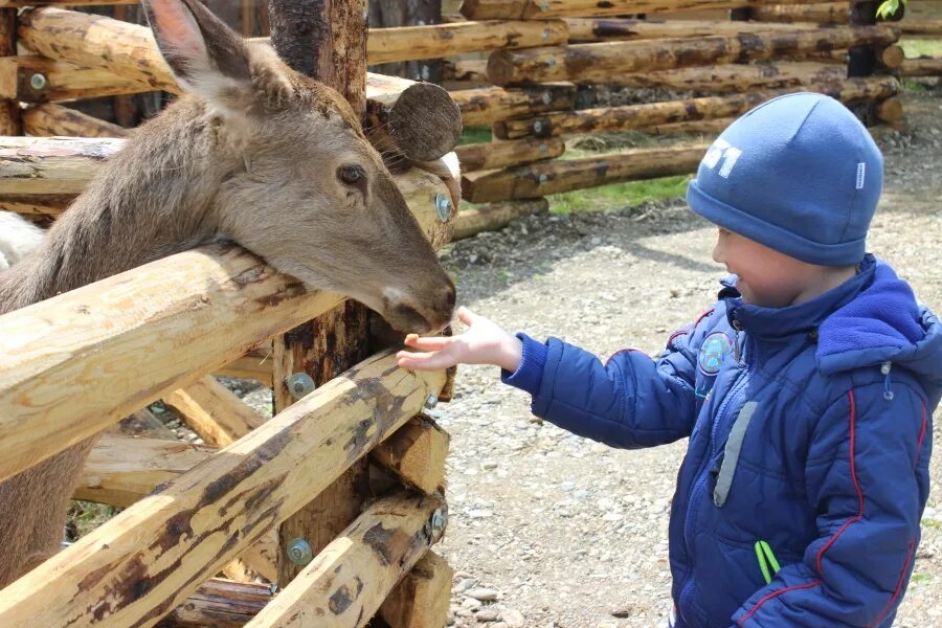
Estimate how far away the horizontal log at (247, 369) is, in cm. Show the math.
Edge pixels: (215, 371), (272, 383)
True span: about 29.5 cm
Span in pixels = sqrt((272 - 215)^2 + (383 - 371)^2) = 58 px
Focal length: about 1070 px
Distance = focal length * true span / span in pixels = 1070 * 29.5 / 58 = 544.2 cm
